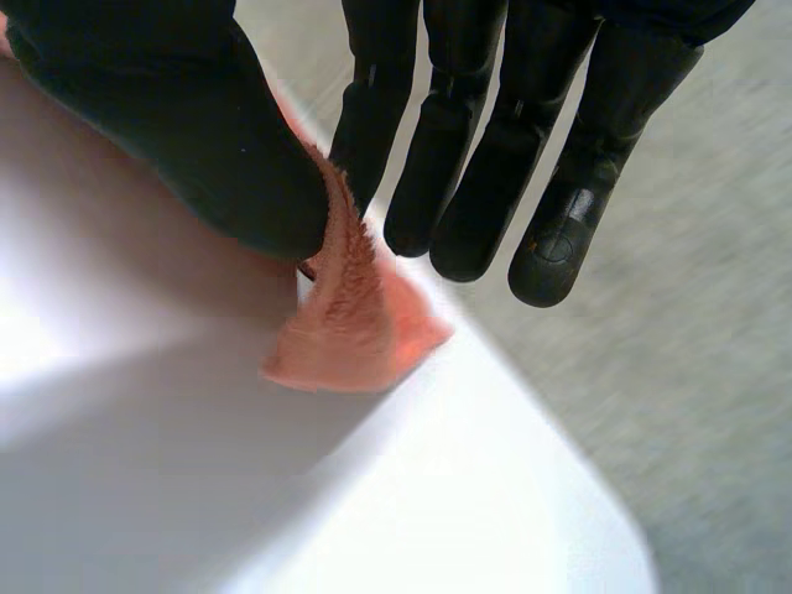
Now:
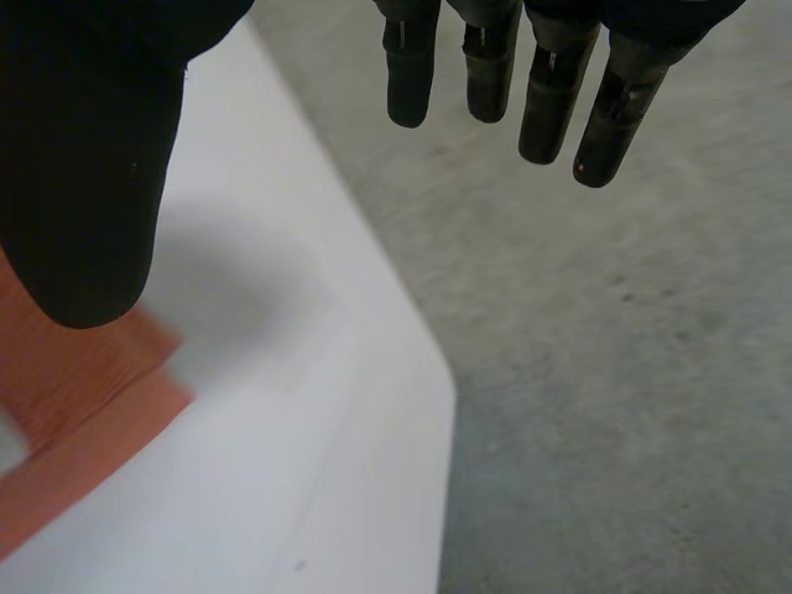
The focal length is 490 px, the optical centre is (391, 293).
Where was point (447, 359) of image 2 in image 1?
[628, 510]
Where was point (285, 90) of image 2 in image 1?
[438, 280]
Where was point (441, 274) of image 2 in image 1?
[605, 422]
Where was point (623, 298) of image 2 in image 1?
out of view
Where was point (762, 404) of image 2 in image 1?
out of view
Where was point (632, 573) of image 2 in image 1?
out of view
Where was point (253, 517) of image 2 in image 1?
out of view
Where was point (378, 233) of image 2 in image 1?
[535, 389]
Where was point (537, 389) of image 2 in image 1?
[741, 539]
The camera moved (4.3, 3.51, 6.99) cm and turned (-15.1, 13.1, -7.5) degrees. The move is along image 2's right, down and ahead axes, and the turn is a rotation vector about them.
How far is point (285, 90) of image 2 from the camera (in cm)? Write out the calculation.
Match in image 1: (438, 280)
Lens distortion: small
Without the rotation = (438, 280) rotated by (15.1, -13.1, 7.5) degrees = (335, 145)
Shift in y = 145 - 90 = 55 px
Pixels from centre = 145 - 293 = -148 px
Depth = (focal length · move down - pixels from centre · move ahead) / shift = (490 · 3.51 - (-148) · 6.99) / 55 = (1719.9 - (-1034.52)) / 55 = 2754.42 / 55 = 50.1 cm
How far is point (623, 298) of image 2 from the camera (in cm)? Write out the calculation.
Match in image 1: out of view, so can't triangulate
Estimated depth ≈ 51.8 cm
